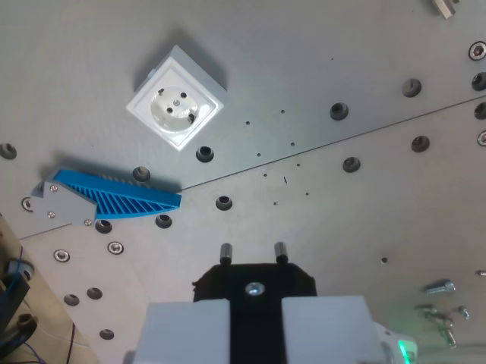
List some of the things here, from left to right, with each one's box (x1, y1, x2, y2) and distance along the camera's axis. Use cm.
1. silver metal screw: [21, 197, 33, 212], 49.5 cm
2. silver metal screw: [53, 249, 70, 262], 52.8 cm
3. silver metal screw: [108, 241, 124, 255], 52.4 cm
4. white power socket: [126, 46, 226, 150], 40.8 cm
5. silver metal screw: [415, 304, 437, 315], 57.6 cm
6. silver metal screw: [426, 281, 456, 294], 55.6 cm
7. silver metal screw: [426, 313, 453, 330], 58.0 cm
8. silver metal screw: [441, 329, 456, 348], 58.5 cm
9. silver metal screw: [458, 306, 470, 320], 57.9 cm

